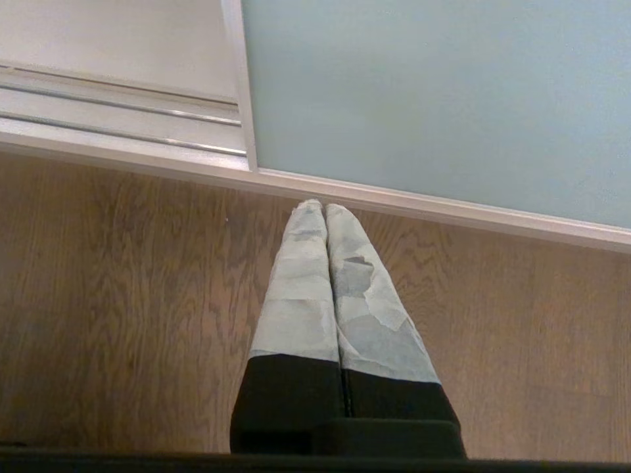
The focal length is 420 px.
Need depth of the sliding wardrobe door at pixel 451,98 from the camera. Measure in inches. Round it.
12 in

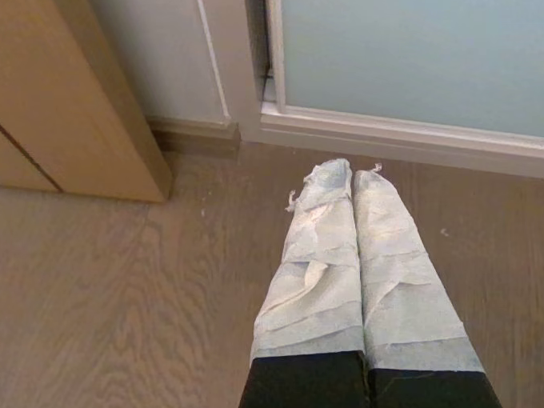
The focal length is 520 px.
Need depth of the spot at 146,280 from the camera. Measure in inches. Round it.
30 in

